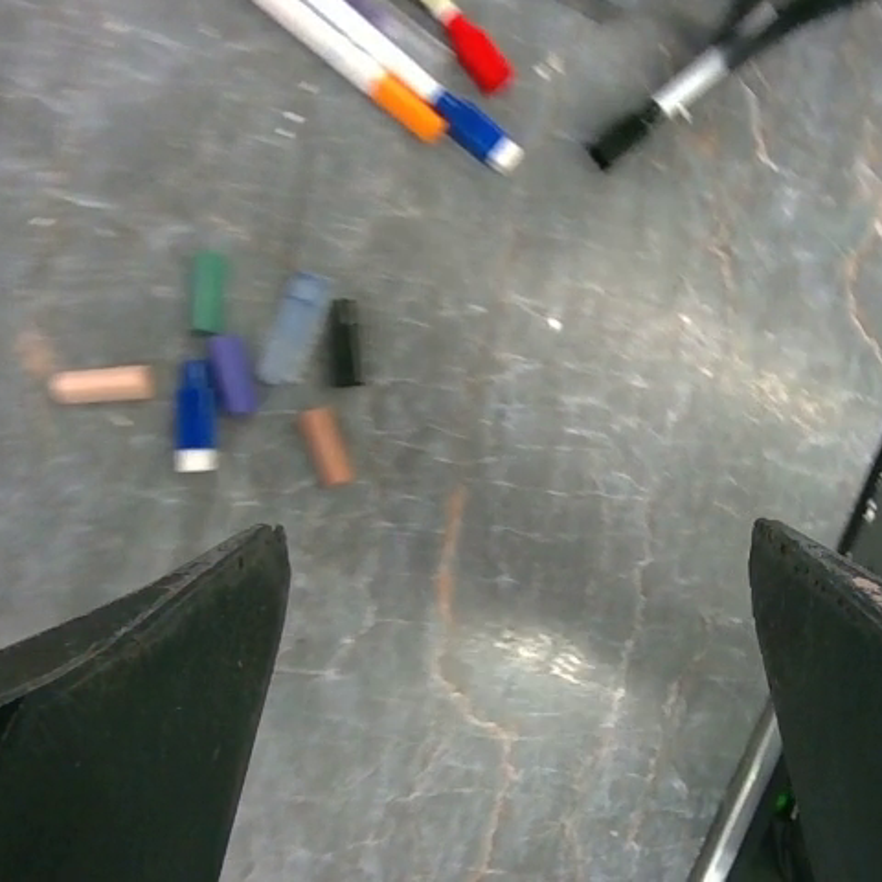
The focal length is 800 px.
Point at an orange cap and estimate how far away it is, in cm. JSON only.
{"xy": [397, 100], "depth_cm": 31.1}
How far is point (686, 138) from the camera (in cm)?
34.5
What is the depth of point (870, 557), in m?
0.361
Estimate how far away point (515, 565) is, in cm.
33.0
